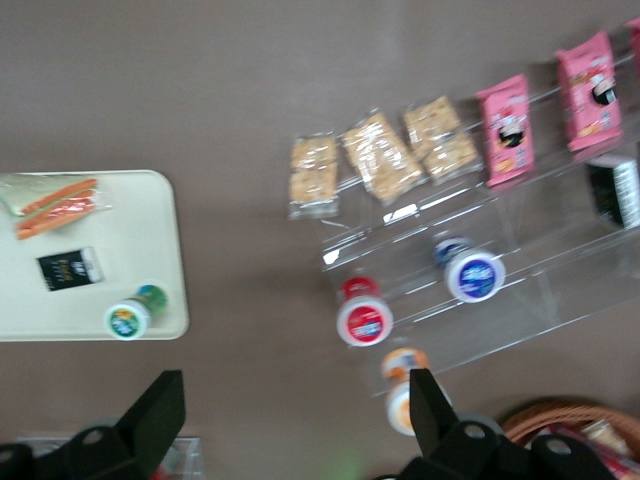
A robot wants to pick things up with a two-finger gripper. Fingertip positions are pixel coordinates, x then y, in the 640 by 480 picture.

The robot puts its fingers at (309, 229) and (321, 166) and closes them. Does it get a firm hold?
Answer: No

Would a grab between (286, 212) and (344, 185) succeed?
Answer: Yes

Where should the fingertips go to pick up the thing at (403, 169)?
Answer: [[287, 190], [342, 173]]

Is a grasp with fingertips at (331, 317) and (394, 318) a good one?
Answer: Yes

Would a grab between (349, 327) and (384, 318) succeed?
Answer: No

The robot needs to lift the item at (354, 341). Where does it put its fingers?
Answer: [[328, 317], [398, 306]]

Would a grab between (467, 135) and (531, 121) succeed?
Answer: Yes

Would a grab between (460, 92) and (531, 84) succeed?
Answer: No

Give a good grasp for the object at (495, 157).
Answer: [[468, 138], [530, 124]]

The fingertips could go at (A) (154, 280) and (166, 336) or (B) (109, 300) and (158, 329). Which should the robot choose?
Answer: B

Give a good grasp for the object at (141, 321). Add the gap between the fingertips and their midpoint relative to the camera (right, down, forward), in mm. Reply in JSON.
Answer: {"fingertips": [[116, 293], [154, 331]], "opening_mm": 75, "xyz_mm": [-268, 103, 545]}

